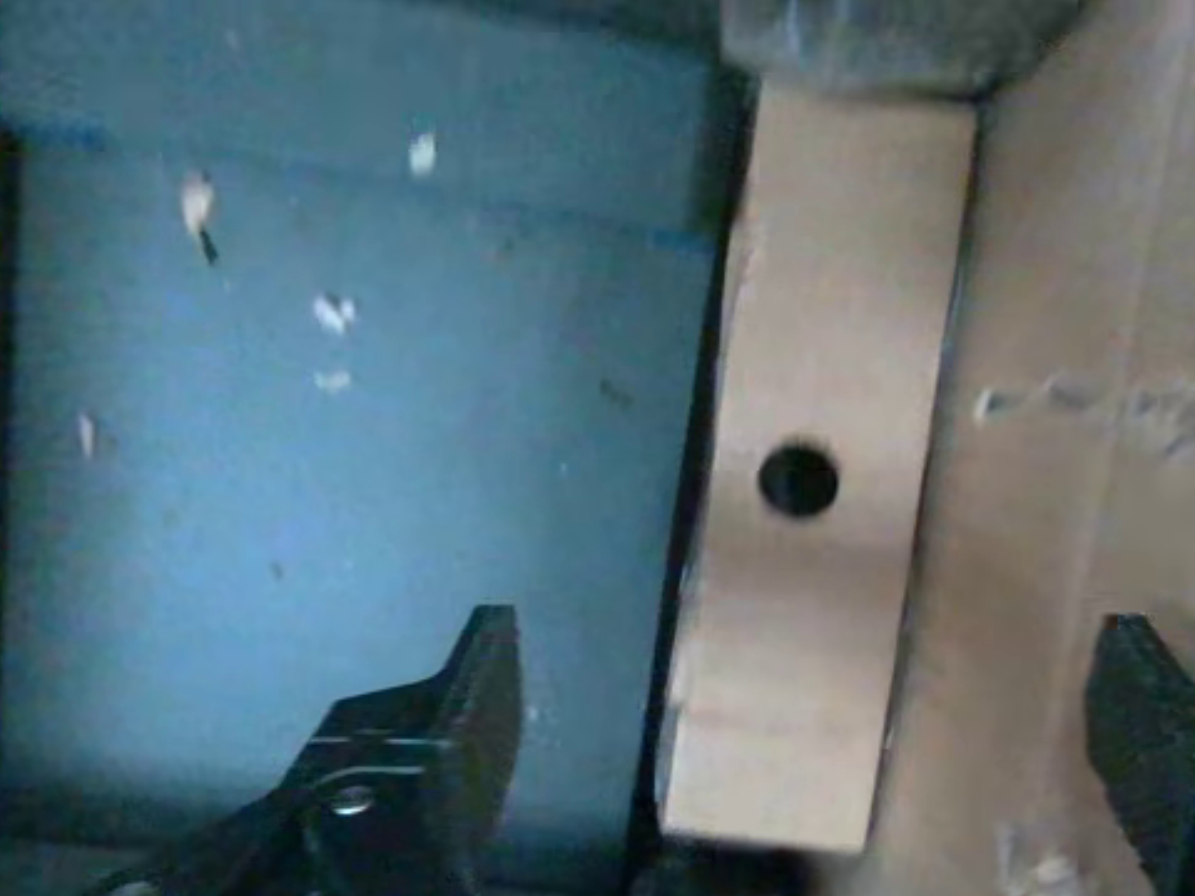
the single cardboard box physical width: 5.1 centimetres
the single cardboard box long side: 18.0 centimetres
